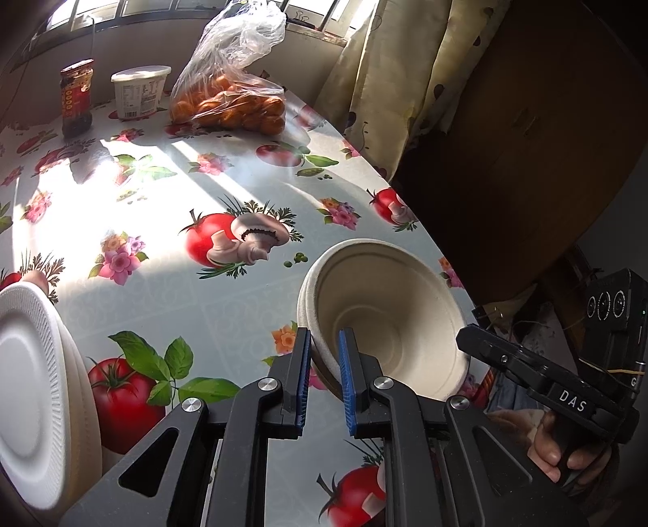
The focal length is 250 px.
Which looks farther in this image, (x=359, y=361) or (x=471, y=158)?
(x=471, y=158)

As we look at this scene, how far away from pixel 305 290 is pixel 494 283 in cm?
93.1

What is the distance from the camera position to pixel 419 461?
4.4 cm

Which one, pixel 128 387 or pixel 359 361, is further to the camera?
pixel 128 387

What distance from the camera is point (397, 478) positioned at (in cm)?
4.1

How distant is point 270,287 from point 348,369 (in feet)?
0.42

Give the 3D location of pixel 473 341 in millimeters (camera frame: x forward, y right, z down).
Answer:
(142, 102, 47)

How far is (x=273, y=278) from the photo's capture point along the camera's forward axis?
210 mm

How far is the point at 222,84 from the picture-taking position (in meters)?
0.30

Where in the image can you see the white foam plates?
(36, 389)

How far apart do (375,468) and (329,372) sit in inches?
4.03

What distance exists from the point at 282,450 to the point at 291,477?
21 mm

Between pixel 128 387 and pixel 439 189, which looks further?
pixel 439 189

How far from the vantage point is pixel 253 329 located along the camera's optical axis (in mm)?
177

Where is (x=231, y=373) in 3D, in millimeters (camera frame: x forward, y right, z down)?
(151, -62, 69)

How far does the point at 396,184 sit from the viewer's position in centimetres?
76.7

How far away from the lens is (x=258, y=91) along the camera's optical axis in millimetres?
326

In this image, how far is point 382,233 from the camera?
0.31 metres
